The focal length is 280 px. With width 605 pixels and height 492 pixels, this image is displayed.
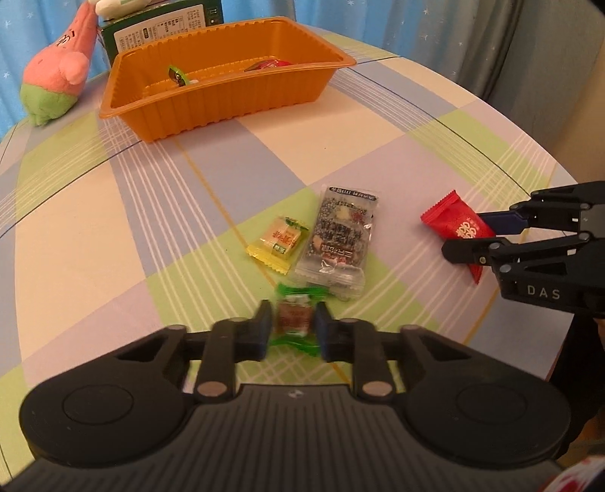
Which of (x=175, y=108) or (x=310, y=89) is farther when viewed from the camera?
(x=310, y=89)

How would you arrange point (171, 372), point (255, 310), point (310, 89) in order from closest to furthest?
point (171, 372) < point (255, 310) < point (310, 89)

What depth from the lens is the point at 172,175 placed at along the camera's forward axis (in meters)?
0.241

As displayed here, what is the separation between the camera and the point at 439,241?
0.206 meters

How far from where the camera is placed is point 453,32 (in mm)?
745

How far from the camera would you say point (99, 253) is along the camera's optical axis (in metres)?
0.193

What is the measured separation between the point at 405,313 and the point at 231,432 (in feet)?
0.503

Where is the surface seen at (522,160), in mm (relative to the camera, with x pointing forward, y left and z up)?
(278, -308, 106)

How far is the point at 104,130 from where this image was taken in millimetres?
292

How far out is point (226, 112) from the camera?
27.9 centimetres

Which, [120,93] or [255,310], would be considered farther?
[120,93]

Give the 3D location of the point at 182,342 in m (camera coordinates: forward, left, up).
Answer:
(0.084, 0.038, -0.034)

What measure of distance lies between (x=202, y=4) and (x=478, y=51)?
3.976 feet

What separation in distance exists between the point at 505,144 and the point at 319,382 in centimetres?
38.2

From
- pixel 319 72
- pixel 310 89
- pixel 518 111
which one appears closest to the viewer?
pixel 319 72

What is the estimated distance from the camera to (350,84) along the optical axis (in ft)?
1.152

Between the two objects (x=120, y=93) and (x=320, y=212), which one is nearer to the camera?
(x=320, y=212)

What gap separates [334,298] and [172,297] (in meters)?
0.108

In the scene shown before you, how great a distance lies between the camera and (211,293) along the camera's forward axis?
0.179 meters

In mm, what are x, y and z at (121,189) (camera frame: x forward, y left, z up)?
(232, 167, 48)

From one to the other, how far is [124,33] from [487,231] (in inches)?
20.23

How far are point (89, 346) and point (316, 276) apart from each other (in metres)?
0.168

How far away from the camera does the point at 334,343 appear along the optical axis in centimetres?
9.5
